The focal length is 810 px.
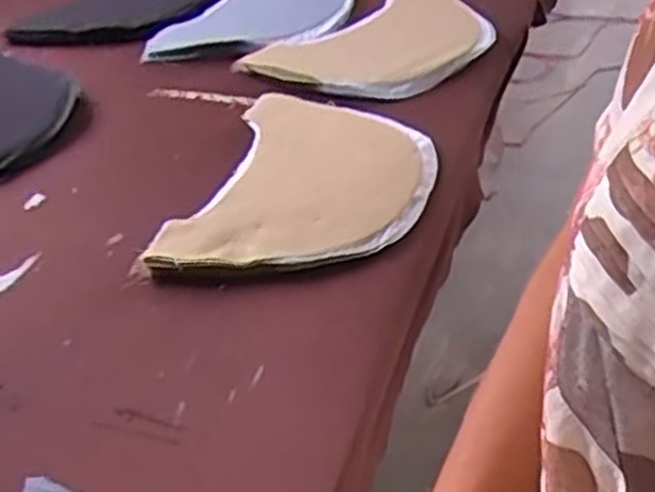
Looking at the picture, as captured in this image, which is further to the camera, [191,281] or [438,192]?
[438,192]

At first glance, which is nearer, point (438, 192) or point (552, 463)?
point (552, 463)

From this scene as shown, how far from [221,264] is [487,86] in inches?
16.38

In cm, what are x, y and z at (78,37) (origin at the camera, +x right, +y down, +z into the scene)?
(-33.0, -27.5, 107.8)

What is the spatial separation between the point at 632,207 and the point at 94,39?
0.969m

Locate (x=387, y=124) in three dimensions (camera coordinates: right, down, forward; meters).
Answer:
(0.061, -0.123, 0.819)

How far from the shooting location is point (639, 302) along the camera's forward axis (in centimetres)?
23.8

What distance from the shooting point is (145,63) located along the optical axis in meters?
1.028

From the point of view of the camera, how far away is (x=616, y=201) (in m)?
0.247

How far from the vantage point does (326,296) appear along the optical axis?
2.085ft

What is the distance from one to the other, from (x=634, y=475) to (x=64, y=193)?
2.206ft

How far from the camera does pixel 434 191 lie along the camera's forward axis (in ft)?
2.412

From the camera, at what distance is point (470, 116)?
87.5cm

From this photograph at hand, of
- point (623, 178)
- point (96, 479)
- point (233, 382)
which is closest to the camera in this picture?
point (623, 178)

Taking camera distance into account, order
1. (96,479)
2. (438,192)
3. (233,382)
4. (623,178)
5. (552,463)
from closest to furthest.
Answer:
(623,178) → (552,463) → (96,479) → (233,382) → (438,192)

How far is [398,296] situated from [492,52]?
1.416 feet

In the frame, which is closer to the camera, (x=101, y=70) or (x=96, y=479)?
(x=96, y=479)

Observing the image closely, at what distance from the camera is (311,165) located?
786mm

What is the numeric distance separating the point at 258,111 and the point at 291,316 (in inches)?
12.89

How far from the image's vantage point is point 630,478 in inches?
10.31

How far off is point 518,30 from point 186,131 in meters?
0.430

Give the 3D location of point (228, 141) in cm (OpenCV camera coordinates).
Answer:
(-11.3, -11.9, 92.3)

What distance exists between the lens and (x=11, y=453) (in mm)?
550
